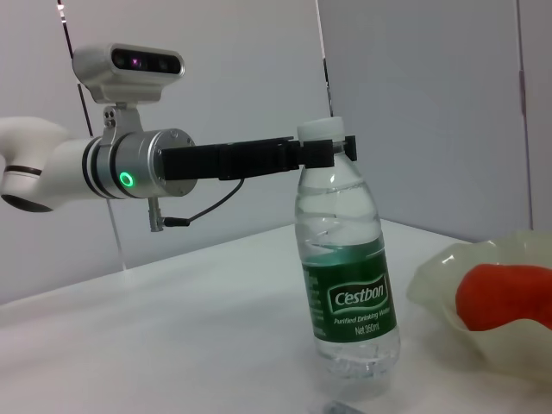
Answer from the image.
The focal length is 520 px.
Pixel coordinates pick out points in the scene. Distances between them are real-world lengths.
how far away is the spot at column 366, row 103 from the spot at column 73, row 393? approx. 58.8 centimeters
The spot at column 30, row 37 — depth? approx. 75.5 centimeters
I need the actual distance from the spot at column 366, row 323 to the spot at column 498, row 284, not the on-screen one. approx. 12.8 centimeters
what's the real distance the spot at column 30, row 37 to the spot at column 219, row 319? approx. 50.1 centimeters
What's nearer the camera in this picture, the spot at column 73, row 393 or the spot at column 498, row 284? the spot at column 498, row 284
